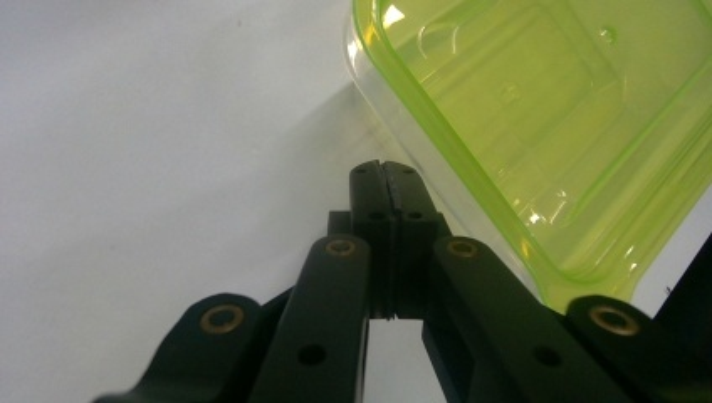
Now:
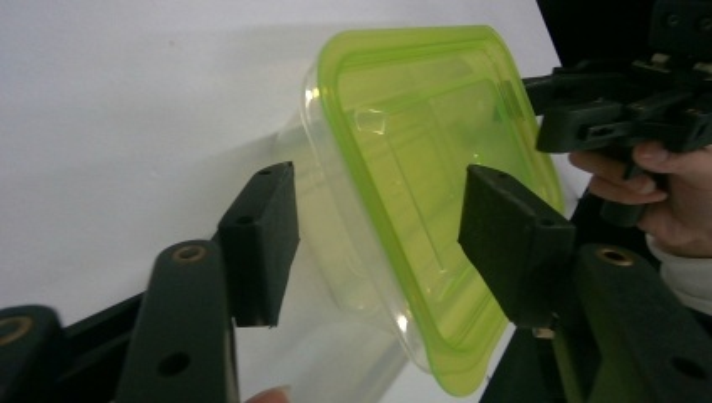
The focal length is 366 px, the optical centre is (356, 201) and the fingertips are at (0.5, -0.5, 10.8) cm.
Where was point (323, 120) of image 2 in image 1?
[373, 69]
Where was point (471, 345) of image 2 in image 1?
[604, 273]
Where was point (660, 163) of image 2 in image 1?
out of view
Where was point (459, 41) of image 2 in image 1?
out of view
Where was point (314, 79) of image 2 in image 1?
[353, 28]
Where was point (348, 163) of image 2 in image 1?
[411, 111]
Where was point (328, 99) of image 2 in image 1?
[373, 44]
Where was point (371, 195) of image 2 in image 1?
[446, 136]
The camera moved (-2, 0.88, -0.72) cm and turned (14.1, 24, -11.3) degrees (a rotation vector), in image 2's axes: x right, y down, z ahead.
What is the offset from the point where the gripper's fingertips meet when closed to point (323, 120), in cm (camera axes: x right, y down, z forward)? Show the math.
Match in image 1: (373, 69)
Lens distortion: small
With the camera's turn undone = (373, 69) rotated by (-14.1, -24, 11.3) degrees = (235, 151)
Disparity in x = 235 − 323 = -88 px
Pixels from centre = 235 − 356 = -121 px
Depth = (focal length × move right − pixels from centre × move ahead) / disparity = (366 × (-2) − (-121) × (-0.72)) / (-88) = (-732 − 87.12) / (-88) = -819.12 / (-88) = 9.3 cm
Right of the camera = (x − centre x) × depth / focal length = (323 − 356) × 9.3 / 366 = -0.8 cm
Down from the camera = (y − centre y) × depth / focal length = (120 − 201) × 9.3 / 366 = -2.1 cm
From the fingertips = (right, down, depth) − fingertips = (-0.8, -2.1, 9.3) − (0.5, -0.5, 10.8) = (-1.3, -1.6, -1.5) cm
If I closed now, would that point be between the fingertips? no
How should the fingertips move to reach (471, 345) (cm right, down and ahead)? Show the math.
Match in image 1: (604, 273)
Lens distortion: small
With the camera's turn undone = (604, 273) rotated by (-14.1, -24, 11.3) degrees = (409, 384)
Disparity in x = 409 − 471 = -62 px
Pixels from centre = 409 − 356 = 53 px
Depth = (focal length × move right − pixels from centre × move ahead) / disparity = (366 × (-2) − 53 × (-0.72)) / (-62) = (-732 − (-38.16)) / (-62) = -693.84 / (-62) = 11.2 cm
Right of the camera = (x − centre x) × depth / focal length = (471 − 356) × 11.2 / 366 = 3.5 cm
Down from the camera = (y − centre y) × depth / focal length = (345 − 201) × 11.2 / 366 = 4.4 cm
From the fingertips = (right, down, depth) − fingertips = (3.5, 4.4, 11.2) − (0.5, -0.5, 10.8) = (3.0, 4.9, 0.4) cm
If I closed now, would that point be between the fingertips? no
